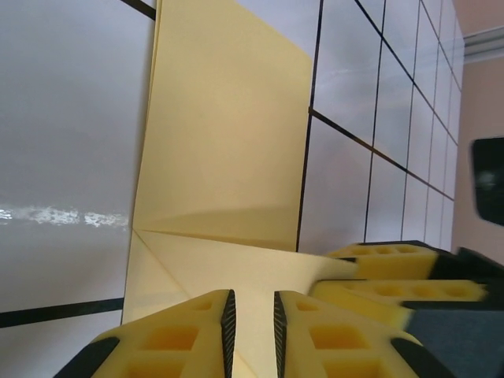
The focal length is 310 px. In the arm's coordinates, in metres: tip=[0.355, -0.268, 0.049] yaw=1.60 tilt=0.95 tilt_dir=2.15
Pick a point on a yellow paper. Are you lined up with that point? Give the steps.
Yellow paper: at (221, 171)
Where the gripper would land if it went straight down: (176, 278)
Gap right in the image ~ 0.023 m
Gap up in the image ~ 0.042 m
Image right, in the arm's axes = (cos(yaw), sin(yaw)) = (cos(1.60), sin(1.60)) = (-0.029, 1.000)
Image up, in the arm's axes = (-sin(yaw), cos(yaw)) = (-1.000, -0.029)
Move = gap right * image right + gap up * image up = 0.023 * (-0.029, 1.000) + 0.042 * (-1.000, -0.029) = (-0.043, 0.022) m
New position = tip + move = (0.355, -0.268) + (-0.043, 0.022) = (0.312, -0.246) m
Distance to move = sqrt((-0.043)**2 + 0.022**2) = 0.048 m
Lined up (within 0.02 m)? 0.048 >= 0.02, so no
